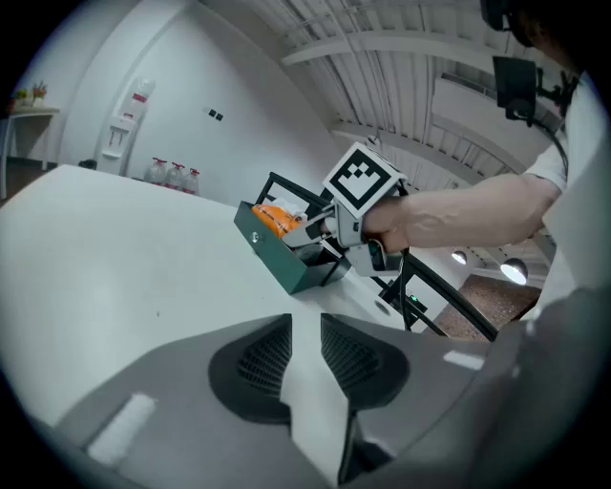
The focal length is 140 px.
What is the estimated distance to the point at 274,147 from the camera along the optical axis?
7.981ft

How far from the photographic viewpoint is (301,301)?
21.1cm

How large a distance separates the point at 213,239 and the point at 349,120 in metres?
3.875

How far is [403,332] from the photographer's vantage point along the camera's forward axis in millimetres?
68

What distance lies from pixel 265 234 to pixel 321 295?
150 millimetres

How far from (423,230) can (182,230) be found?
323 millimetres

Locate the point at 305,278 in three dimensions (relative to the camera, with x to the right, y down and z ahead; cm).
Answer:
(-0.1, 5.1, 20.7)

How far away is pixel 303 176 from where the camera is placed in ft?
10.765

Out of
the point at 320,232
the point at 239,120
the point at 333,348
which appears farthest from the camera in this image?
the point at 239,120

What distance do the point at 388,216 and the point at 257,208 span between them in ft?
0.794

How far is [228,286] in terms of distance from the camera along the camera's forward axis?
0.510ft

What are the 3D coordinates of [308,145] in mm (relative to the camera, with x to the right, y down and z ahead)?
(67, -2220, 2883)

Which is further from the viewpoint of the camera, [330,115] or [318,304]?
[330,115]

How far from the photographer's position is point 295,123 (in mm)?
2390

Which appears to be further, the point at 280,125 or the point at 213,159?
the point at 280,125

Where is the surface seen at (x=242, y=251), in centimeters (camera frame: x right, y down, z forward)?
(-11.0, 1.4, 23.7)

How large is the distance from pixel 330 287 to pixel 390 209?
0.728 ft

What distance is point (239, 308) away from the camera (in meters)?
0.138

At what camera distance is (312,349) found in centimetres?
14.0

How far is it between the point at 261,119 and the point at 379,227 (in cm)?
290.8

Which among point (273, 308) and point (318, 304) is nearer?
point (273, 308)

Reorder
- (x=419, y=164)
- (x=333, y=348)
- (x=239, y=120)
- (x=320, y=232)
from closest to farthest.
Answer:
1. (x=333, y=348)
2. (x=320, y=232)
3. (x=239, y=120)
4. (x=419, y=164)

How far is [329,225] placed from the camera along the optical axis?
0.627 feet
